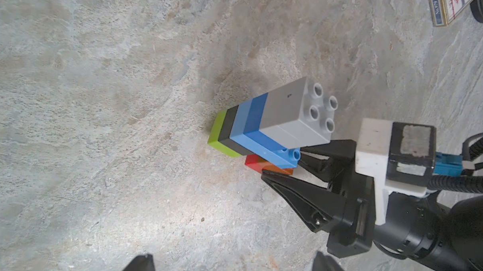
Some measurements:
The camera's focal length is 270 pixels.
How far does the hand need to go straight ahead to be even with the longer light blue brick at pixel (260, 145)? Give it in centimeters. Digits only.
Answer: 12.1
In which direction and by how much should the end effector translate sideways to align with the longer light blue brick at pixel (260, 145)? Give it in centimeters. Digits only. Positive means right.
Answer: 2.1
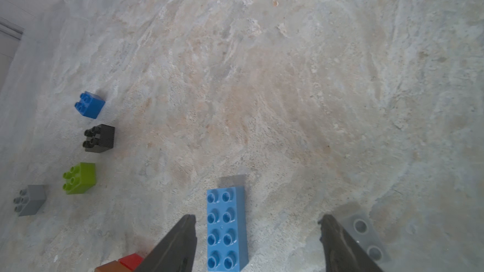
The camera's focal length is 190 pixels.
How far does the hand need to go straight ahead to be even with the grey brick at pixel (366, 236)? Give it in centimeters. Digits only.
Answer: 2.0
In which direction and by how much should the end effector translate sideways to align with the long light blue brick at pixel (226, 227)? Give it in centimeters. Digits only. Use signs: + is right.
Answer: -2.8
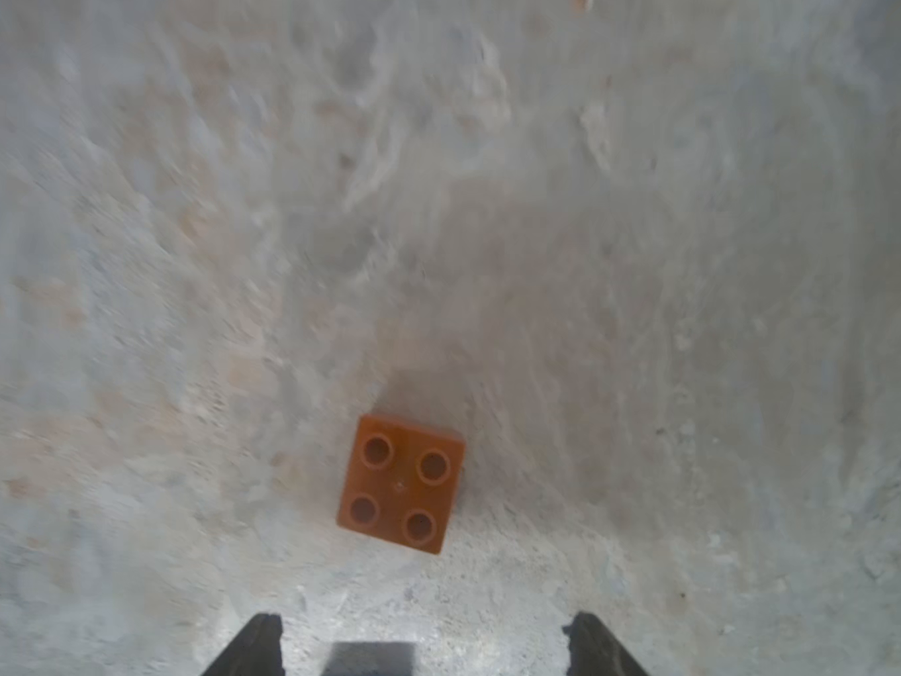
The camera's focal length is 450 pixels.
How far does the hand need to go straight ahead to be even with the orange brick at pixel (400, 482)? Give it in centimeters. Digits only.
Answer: 4.1
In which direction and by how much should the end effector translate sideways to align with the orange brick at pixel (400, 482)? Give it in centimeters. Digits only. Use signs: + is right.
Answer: -0.7
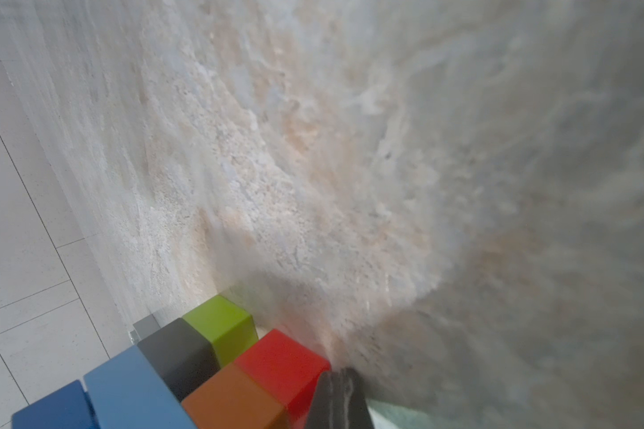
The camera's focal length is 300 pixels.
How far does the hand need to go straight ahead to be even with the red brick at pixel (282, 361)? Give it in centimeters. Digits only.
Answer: 0.8
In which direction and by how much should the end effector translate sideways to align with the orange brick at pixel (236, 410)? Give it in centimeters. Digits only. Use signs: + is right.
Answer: -2.9
